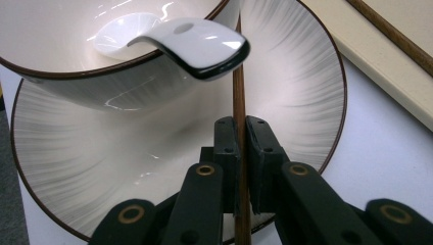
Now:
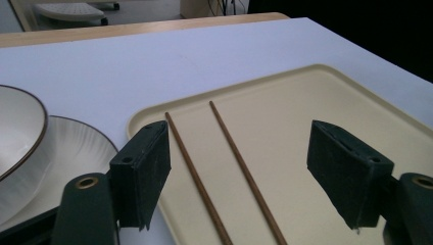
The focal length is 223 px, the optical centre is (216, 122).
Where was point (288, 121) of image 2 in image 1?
out of view
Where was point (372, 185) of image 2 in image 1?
on the gripper
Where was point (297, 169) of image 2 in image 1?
out of view
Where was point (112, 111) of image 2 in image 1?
out of view
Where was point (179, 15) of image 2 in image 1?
out of view
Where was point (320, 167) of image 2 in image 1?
on the gripper
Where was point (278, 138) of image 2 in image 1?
out of view
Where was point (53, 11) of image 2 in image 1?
out of view
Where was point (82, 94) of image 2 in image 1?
out of view
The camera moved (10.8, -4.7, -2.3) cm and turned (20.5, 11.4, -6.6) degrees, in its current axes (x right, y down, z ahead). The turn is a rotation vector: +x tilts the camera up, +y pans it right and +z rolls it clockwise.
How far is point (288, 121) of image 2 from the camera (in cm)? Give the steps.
Match in image 1: out of view, so can't triangulate
Depth: about 29.5 cm
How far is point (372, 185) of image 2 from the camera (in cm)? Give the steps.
Match in image 1: it moves with the camera, so can't triangulate
Depth: about 6.8 cm
